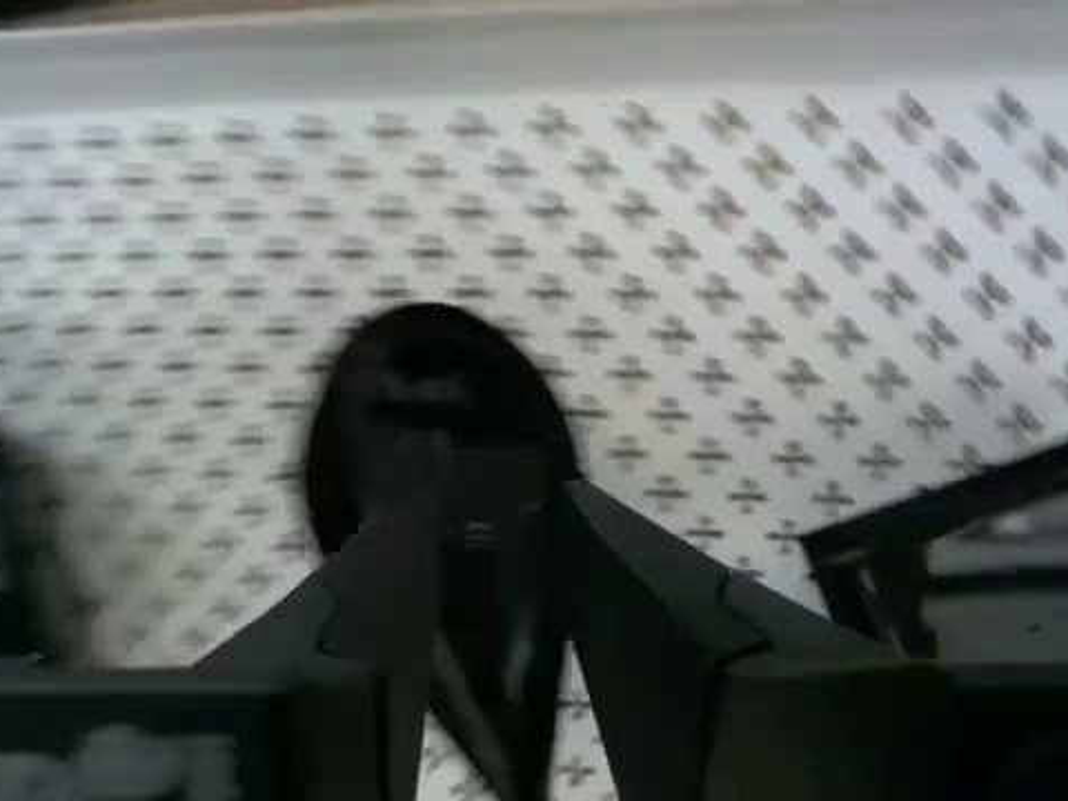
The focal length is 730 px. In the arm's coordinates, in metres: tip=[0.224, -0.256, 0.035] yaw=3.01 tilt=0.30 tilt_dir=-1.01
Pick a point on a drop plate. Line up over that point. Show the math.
Drop plate: at (437, 412)
Spot straight below the gripper: (526, 484)
Offset right in the picture: about -0.017 m
Offset up in the picture: about 0.012 m
Picture right, in the arm's axes = (cos(yaw), sin(yaw)) = (cos(3.01), sin(3.01)) = (-0.991, 0.131)
Picture up, in the arm's axes = (-sin(yaw), cos(yaw)) = (-0.131, -0.991)
Move = offset right * picture right + offset up * picture up = -0.017 * (-0.991, 0.131) + 0.012 * (-0.131, -0.991) = (0.015, -0.014) m
Target = tip + move = (0.224, -0.256) + (0.015, -0.014) = (0.239, -0.270) m
Length of the move = sqrt(0.015^2 + (-0.014)^2) = 0.021 m
Lined up to begin with (within 0.02 m)? 0.021 >= 0.02, so no
